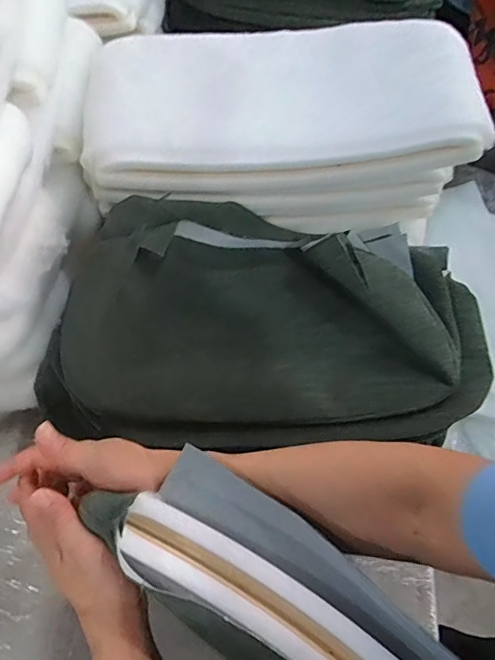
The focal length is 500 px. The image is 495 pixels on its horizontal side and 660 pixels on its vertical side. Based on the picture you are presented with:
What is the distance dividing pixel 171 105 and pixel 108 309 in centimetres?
24.6

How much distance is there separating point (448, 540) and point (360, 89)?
0.507m

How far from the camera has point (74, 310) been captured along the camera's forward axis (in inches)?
22.23

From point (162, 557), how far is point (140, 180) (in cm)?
41.7

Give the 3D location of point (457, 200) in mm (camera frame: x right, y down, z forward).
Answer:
(531, -328, 1264)

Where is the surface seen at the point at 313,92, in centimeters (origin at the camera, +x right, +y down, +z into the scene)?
(8.1, -28.9, 61.0)

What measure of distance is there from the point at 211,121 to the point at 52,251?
0.236m

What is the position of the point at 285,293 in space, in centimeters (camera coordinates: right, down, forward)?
(4.9, -4.7, 63.2)

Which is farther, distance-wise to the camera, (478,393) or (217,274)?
(217,274)

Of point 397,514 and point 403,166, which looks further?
point 403,166

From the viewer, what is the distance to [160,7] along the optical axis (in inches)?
30.53

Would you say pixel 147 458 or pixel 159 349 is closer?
pixel 147 458

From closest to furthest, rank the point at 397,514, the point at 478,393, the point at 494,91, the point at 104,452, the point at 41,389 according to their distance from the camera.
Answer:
the point at 397,514 → the point at 104,452 → the point at 478,393 → the point at 41,389 → the point at 494,91

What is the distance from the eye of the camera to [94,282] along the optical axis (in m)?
0.571

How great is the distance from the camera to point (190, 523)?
1.319 ft

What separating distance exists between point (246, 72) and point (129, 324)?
335mm

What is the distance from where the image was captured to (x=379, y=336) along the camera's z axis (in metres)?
0.576

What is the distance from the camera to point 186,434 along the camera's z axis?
538mm

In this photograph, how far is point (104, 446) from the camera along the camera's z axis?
43.8cm

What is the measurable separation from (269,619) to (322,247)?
387mm

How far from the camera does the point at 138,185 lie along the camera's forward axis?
602 mm

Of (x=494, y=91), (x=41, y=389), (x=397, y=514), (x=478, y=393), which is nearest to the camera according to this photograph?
(x=397, y=514)

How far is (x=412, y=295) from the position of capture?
0.560m
